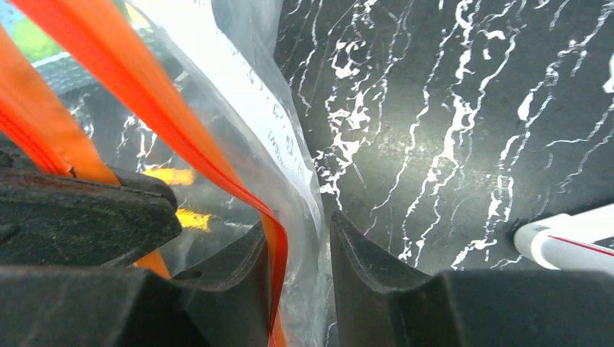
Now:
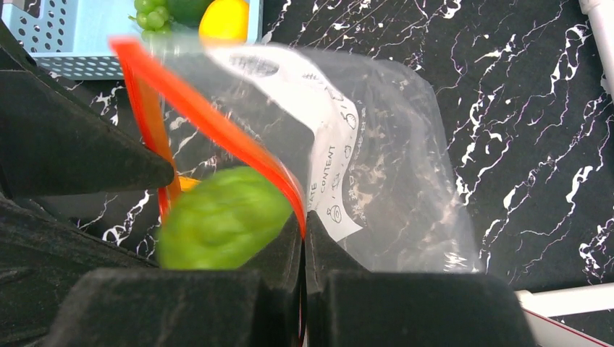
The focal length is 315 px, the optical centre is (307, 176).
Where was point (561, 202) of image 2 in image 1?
[597, 94]
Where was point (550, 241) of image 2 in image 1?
[590, 148]
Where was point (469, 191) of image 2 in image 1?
[473, 111]
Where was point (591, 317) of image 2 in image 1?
out of view
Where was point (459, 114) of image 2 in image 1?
[444, 21]
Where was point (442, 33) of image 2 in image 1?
out of view
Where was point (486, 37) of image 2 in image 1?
out of view
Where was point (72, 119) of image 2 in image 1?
moved
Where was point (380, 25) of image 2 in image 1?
out of view
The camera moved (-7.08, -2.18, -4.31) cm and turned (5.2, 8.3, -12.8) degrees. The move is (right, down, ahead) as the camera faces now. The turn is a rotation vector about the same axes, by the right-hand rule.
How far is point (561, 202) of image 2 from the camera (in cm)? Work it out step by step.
In image 1: (597, 94)
Lens distortion: small
Corrected for the turn = (597, 94) rotated by (-5.2, -8.3, 12.8) degrees = (526, 184)
Shift in x = 526 - 561 = -35 px
Pixels from centre = 526 - 307 = 219 px
Depth = (focal length * move right - pixels from centre * move ahead) / shift = (315 * (-7.08) - 219 * (-4.31)) / (-35) = (-2230.2 - (-943.89)) / (-35) = -1286.31 / (-35) = 36.8 cm
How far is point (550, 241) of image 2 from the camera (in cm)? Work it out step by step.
In image 1: (590, 148)
Lens distortion: small
Corrected for the turn = (590, 148) rotated by (-5.2, -8.3, 12.8) degrees = (514, 230)
Shift in x = 514 - 550 = -36 px
Pixels from centre = 514 - 307 = 207 px
Depth = (focal length * move right - pixels from centre * move ahead) / shift = (315 * (-7.08) - 207 * (-4.31)) / (-36) = (-2230.2 - (-892.17)) / (-36) = -1338.03 / (-36) = 37.2 cm
